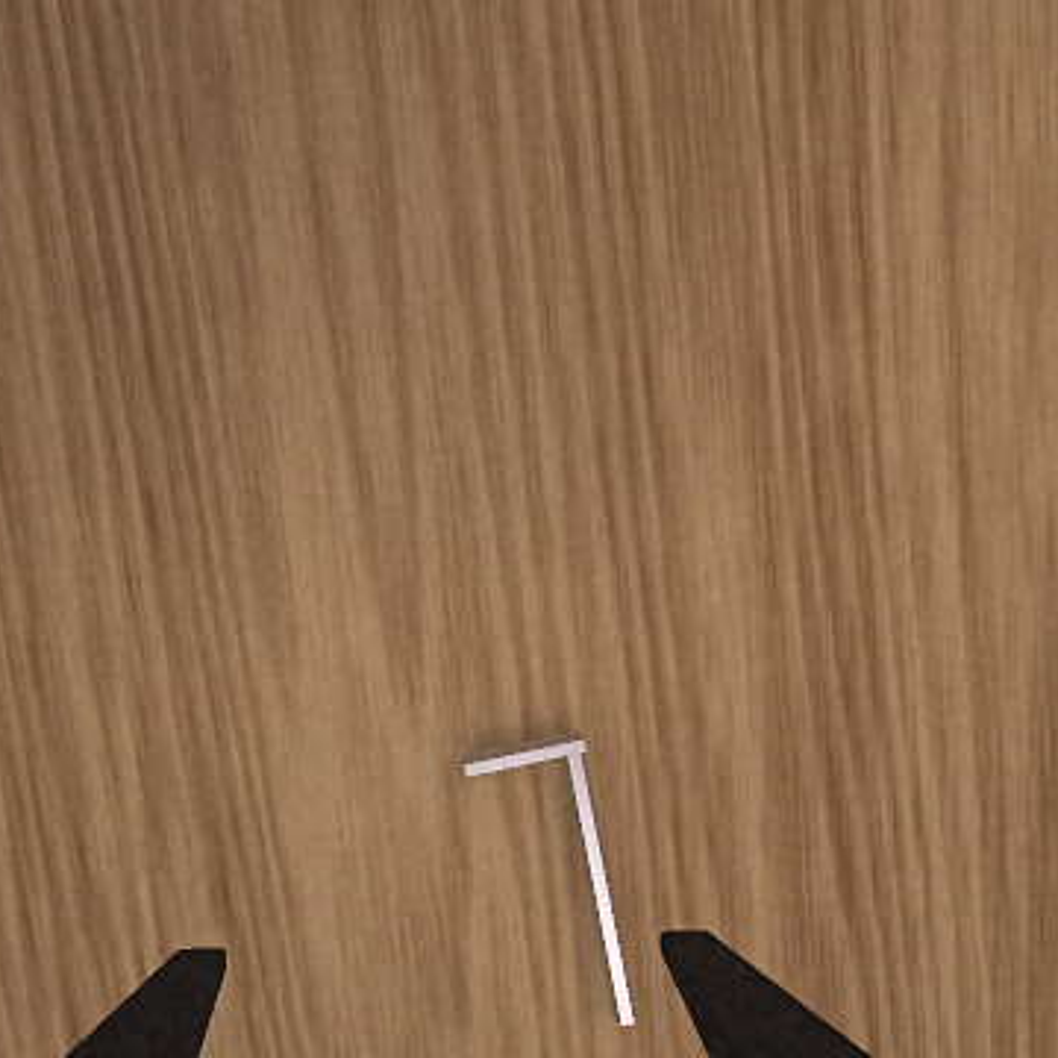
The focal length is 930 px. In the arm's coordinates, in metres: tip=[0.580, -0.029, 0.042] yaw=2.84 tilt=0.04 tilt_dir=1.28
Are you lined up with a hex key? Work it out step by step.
Hex key: pixel (589, 847)
Spot straight below the gripper: (432, 778)
Offset right in the image: about 0.031 m
Offset up in the image: about -0.013 m
Image right, in the arm's axes = (cos(yaw), sin(yaw)) = (cos(2.84), sin(2.84)) = (-0.955, 0.297)
Image up, in the arm's axes = (-sin(yaw), cos(yaw)) = (-0.297, -0.955)
Move = offset right * image right + offset up * image up = 0.031 * (-0.955, 0.297) + (-0.013) * (-0.297, -0.955) = (-0.026, 0.022) m
New position = tip + move = (0.580, -0.029) + (-0.026, 0.022) = (0.554, -0.007) m
Length of the move = sqrt((-0.026)^2 + 0.022^2) = 0.034 m
Lined up (within 0.02 m)? 0.034 >= 0.02, so no
